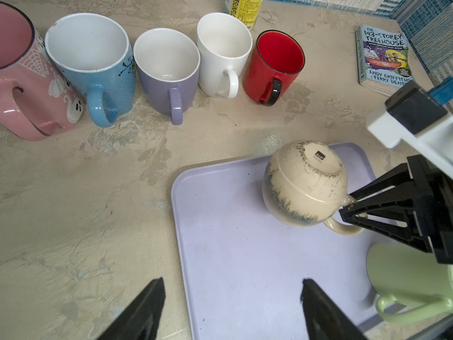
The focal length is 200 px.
### To retreat from the cream mug at (305, 195), should a gripper at the image's centre head right or left in the picture? Return JSON.
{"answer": "left"}

### Which would a tape measure from the camera show a bigger reading for, the cream mug at (305, 195) or the white mug at (224, 35)? Return JSON.
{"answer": "the white mug"}

### When the gripper slides sideways to push the cream mug at (305, 195), which side of the gripper leads, left or right, from the camera's view? Return JSON.
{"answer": "right"}

